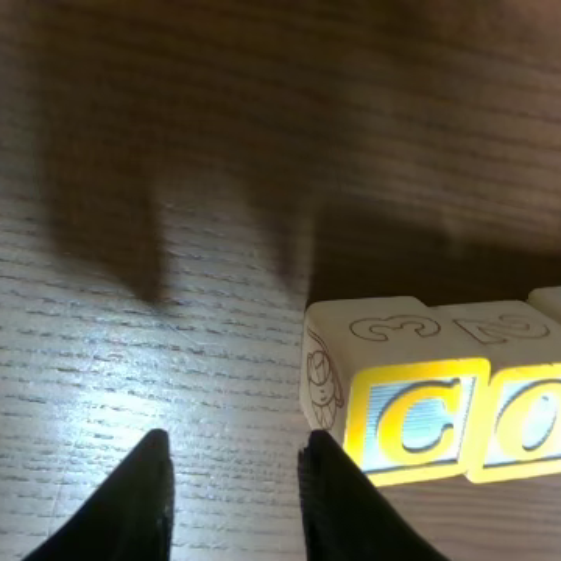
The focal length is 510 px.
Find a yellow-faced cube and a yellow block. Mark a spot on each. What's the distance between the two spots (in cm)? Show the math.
Yellow-faced cube: pixel (543, 404), depth ≈ 10.5 cm
Yellow block: pixel (410, 441), depth ≈ 10.4 cm
Difference across the image ≈ 2.9 cm
Depth difference = 10.5 − 10.4 = 0.1 cm
Distance = √(difference across the image² + depth difference²) = √(2.9² + 0.1²) = 2.9 cm
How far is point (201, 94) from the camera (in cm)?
10.1
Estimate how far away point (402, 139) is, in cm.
11.1
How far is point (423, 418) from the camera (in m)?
0.10
